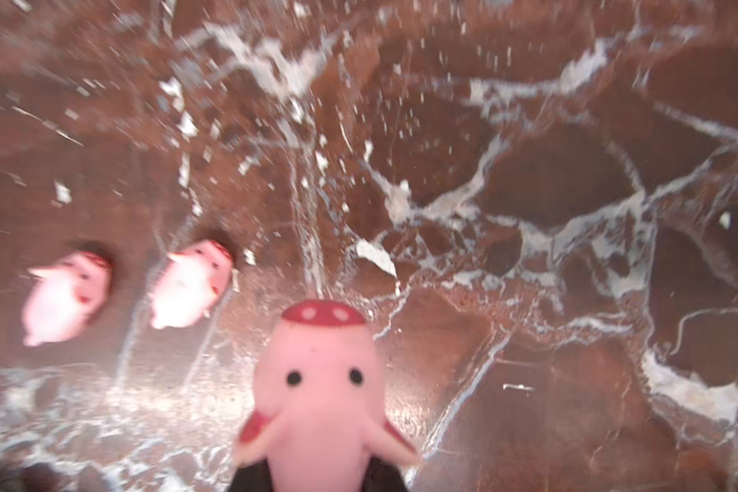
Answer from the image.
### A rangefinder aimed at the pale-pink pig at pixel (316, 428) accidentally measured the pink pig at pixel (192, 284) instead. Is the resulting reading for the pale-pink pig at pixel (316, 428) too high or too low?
too high

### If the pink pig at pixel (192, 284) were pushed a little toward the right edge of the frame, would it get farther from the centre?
no

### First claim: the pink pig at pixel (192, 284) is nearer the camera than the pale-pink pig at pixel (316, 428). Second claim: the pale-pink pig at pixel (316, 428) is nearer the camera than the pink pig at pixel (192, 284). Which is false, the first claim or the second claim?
the first claim

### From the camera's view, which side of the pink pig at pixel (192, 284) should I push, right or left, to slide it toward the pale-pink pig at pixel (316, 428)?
left

